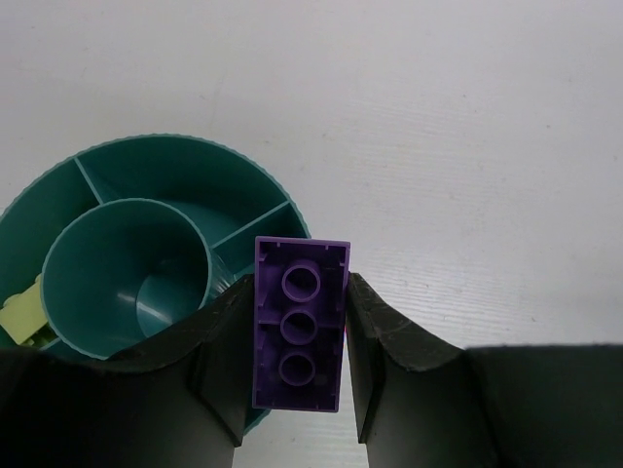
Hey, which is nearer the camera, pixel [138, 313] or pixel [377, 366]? pixel [377, 366]
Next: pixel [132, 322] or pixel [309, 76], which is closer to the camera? pixel [132, 322]
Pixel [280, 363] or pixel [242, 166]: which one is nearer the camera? pixel [280, 363]
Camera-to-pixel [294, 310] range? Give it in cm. 12.9 cm
